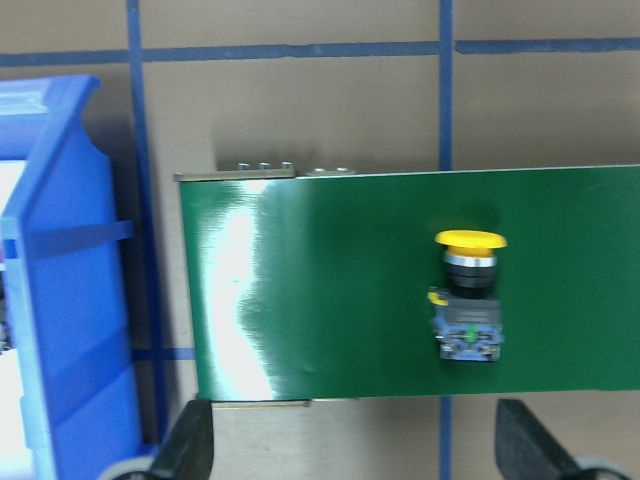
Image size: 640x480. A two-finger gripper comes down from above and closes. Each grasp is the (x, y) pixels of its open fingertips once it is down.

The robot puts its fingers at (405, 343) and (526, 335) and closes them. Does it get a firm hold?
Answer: Yes

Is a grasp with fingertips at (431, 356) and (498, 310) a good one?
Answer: No

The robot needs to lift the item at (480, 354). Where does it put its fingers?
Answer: [[419, 297], [511, 300]]

